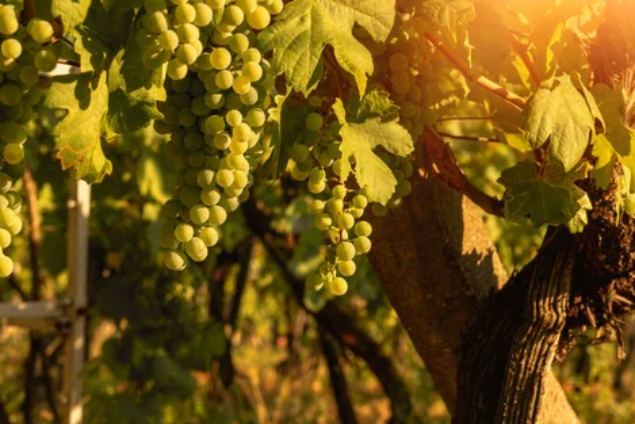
Which of these is closer to the viewer: the yellowing leaf @ (x=331, y=30) or the grape stem @ (x=473, y=77)?
the yellowing leaf

